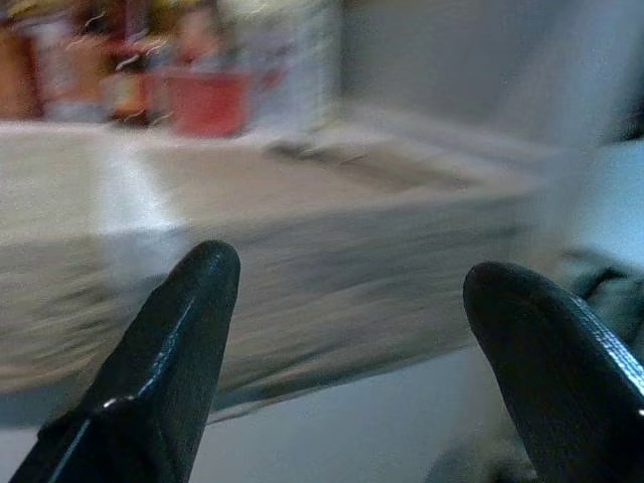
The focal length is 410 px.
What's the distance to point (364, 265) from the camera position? 32.5 cm.
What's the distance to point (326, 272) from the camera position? 31.1 cm.
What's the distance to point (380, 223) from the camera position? 31.6 cm.
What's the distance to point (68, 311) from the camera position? 23.7 cm.
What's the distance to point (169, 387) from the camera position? 6.1 cm.
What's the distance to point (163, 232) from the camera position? 25.4 cm.
